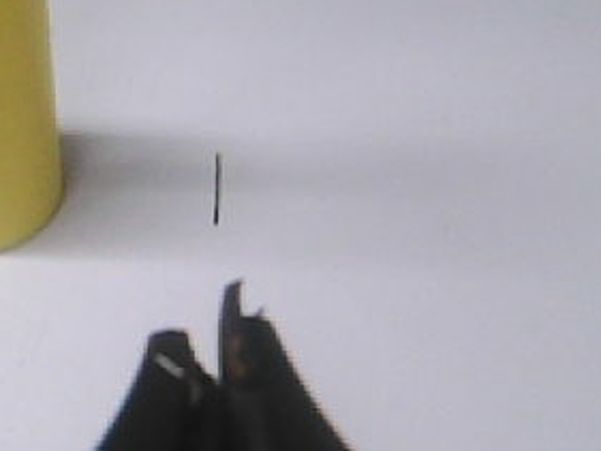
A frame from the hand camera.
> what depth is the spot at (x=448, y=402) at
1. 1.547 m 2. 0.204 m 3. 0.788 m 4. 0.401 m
4.
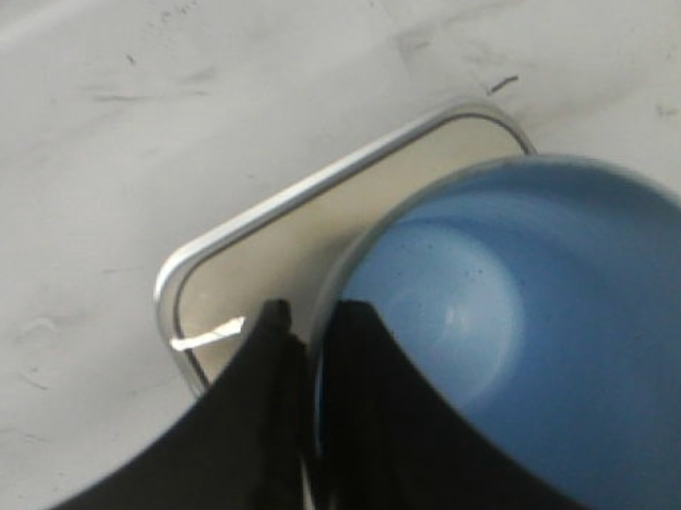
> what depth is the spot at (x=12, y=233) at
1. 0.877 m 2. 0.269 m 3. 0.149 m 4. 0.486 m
2.
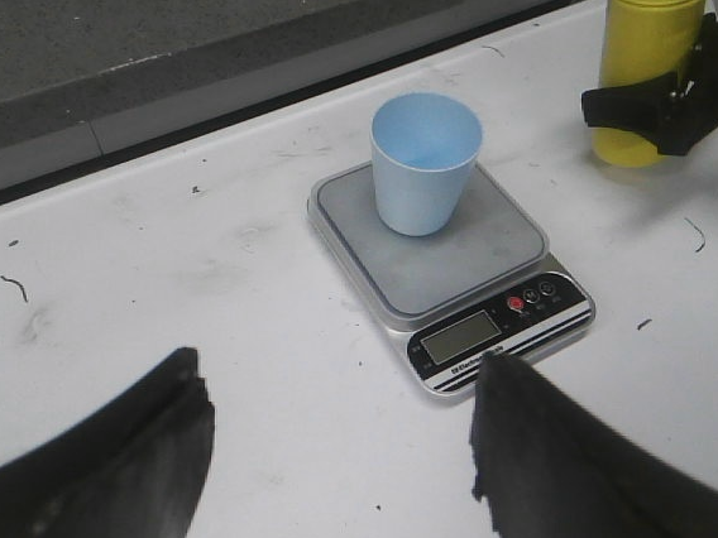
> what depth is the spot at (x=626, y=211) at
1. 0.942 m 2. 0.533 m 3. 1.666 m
2.
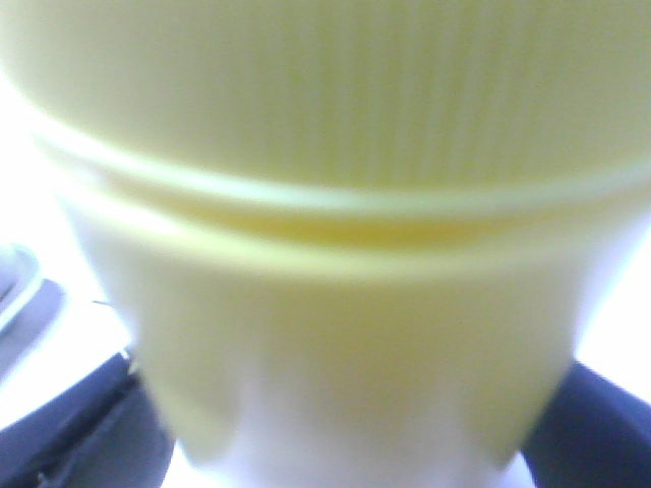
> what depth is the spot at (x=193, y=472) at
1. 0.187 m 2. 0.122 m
2.
